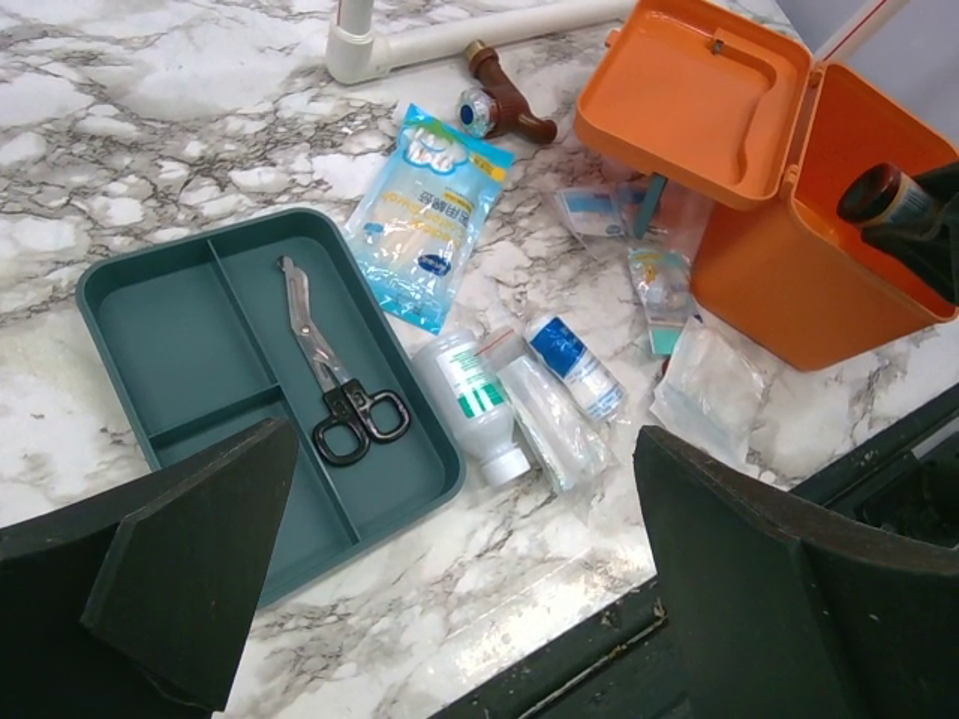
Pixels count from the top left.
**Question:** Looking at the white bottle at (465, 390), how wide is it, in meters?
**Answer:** Probably around 0.038 m.

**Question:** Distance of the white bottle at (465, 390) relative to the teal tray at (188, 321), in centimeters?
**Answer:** Straight line: 17.7 cm.

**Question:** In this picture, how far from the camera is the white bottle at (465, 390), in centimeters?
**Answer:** 36.2 cm or so.

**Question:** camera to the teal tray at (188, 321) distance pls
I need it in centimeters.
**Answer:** Around 36.2 cm.

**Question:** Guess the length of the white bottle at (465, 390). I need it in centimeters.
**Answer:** I make the white bottle at (465, 390) about 9.7 cm.

